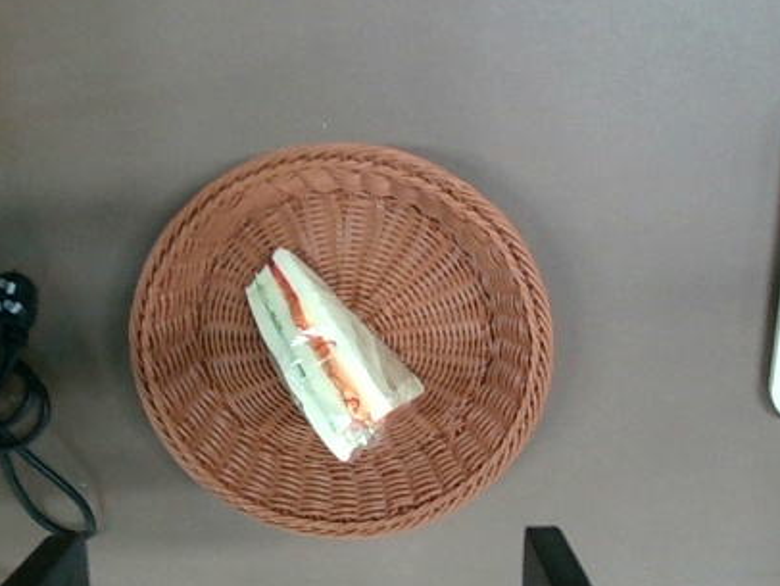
Input: Where in the image do you see the sandwich, and how far from the camera (in mm)?
Output: (325, 352), 479 millimetres
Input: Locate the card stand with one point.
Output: no card stand visible
Input: Find the basket and give the pixel.
Output: (193, 402)
